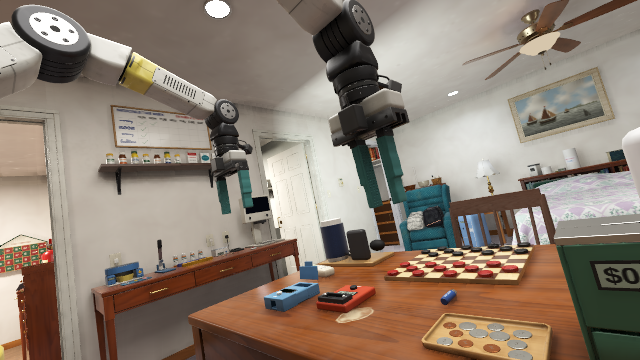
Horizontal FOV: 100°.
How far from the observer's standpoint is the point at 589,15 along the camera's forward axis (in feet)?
7.459

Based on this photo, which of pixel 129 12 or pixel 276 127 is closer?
pixel 129 12

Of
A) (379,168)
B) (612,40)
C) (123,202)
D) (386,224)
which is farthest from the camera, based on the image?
(379,168)

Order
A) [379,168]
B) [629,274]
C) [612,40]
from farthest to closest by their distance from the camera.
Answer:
[379,168] > [612,40] > [629,274]

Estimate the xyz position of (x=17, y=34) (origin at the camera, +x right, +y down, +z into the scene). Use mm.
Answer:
(-503, -242, 446)

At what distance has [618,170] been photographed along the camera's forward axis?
11.321 feet

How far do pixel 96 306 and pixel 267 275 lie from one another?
1.458m

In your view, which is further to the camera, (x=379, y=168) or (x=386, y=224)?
(x=379, y=168)

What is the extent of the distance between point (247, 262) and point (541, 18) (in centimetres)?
311.6

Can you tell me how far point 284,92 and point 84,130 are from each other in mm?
1866

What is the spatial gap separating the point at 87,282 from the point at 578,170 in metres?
5.453

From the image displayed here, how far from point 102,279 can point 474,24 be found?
381.1 cm

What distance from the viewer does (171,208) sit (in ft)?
7.880

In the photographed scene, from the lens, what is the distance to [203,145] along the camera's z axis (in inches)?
107.58

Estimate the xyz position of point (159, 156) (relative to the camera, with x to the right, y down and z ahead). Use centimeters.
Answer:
(-139.1, -20.4, 232.4)

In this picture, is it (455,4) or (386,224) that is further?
(386,224)

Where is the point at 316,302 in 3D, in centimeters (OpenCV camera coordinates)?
(-0.8, 27.8, 60.8)

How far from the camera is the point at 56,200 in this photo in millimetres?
1886

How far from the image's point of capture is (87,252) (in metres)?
1.946

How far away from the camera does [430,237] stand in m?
3.931

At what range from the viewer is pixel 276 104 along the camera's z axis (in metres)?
3.396

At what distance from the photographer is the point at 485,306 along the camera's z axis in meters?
0.459

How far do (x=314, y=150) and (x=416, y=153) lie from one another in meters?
2.526
